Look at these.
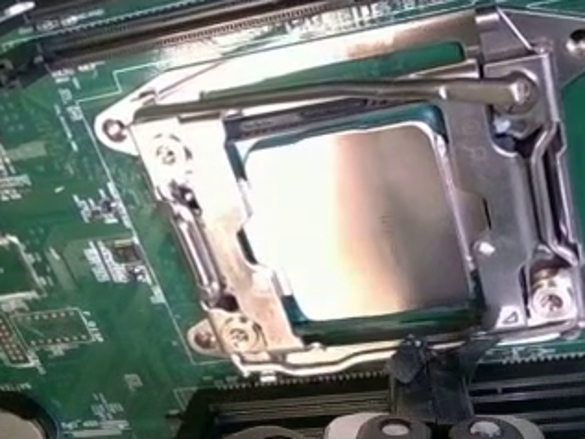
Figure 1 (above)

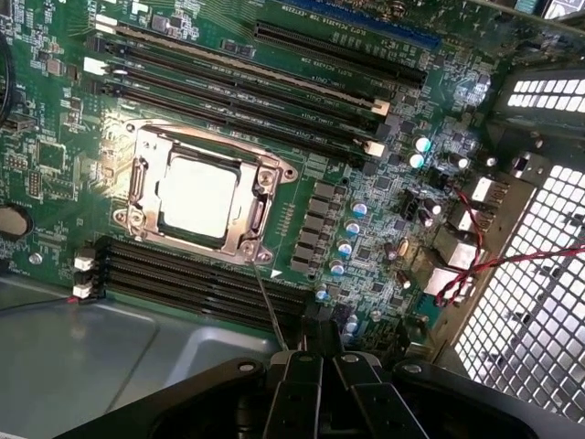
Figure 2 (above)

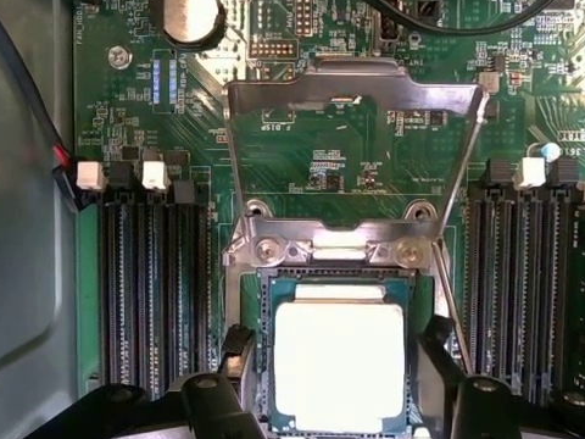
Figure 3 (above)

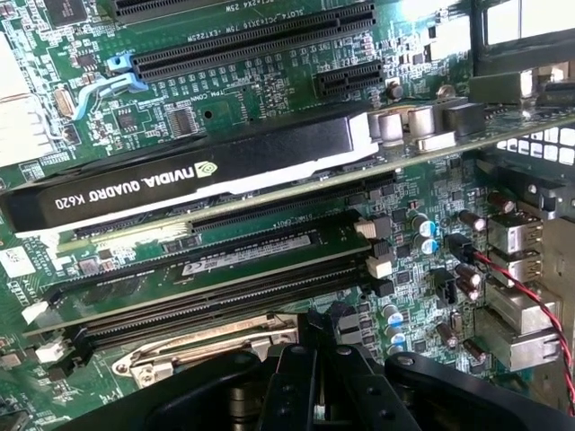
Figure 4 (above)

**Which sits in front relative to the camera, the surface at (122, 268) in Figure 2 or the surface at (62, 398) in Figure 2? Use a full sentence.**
Comparing the surface at (122, 268) in Figure 2 and the surface at (62, 398) in Figure 2, the smaller distance from the camera belongs to the surface at (62, 398) in Figure 2.

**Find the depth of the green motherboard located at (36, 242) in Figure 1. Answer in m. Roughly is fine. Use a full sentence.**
Along the camera's viewing axis, the green motherboard located at (36, 242) in Figure 1 is 0.18 m out.

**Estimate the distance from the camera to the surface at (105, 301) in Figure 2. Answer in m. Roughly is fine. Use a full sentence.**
The distance from the camera to the surface at (105, 301) in Figure 2 is 0.24 m.

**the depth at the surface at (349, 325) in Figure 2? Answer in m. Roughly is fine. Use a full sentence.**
The camera is separated from the surface at (349, 325) in Figure 2 by 0.24 m.

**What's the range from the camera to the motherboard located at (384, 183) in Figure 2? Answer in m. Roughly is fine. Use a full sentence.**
The motherboard located at (384, 183) in Figure 2 sits 0.21 m from the camera.

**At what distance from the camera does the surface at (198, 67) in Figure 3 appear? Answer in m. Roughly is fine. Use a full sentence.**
Relative to the camera, the surface at (198, 67) in Figure 3 sits at a depth of 0.16 m.

